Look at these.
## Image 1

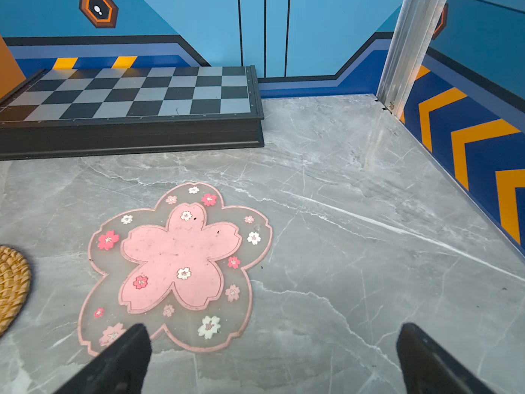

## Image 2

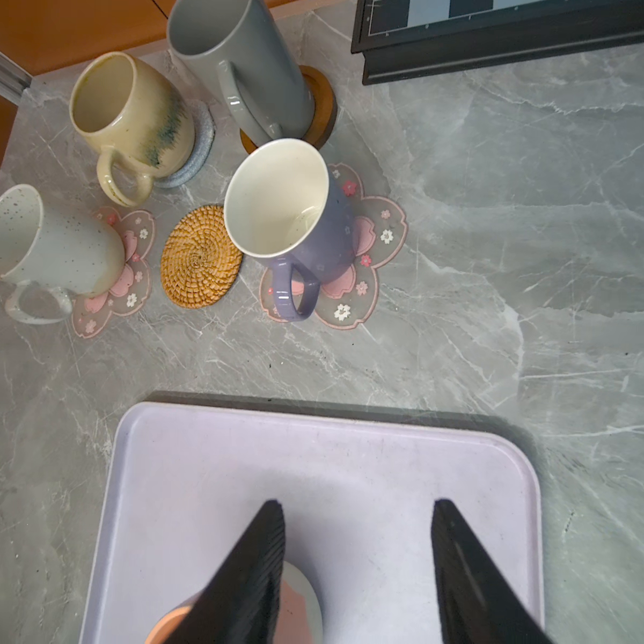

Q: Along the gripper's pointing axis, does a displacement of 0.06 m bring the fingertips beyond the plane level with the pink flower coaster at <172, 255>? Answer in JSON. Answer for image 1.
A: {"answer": false}
